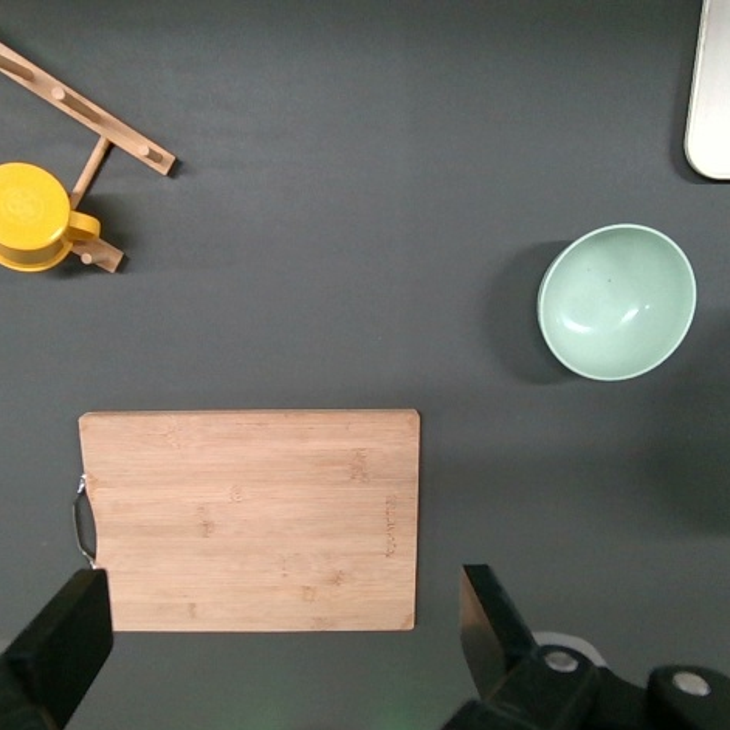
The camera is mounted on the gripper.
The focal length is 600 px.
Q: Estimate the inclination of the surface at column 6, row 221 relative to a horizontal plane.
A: 28 deg.
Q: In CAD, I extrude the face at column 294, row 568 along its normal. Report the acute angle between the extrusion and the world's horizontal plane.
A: 89 deg.
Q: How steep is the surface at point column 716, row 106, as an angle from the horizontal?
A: 1 deg.
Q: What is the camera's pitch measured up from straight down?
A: 12 deg.
